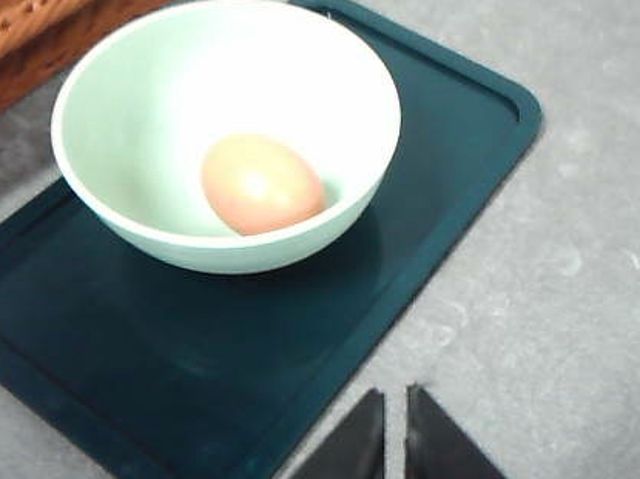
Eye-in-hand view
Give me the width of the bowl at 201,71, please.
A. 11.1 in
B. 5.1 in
B
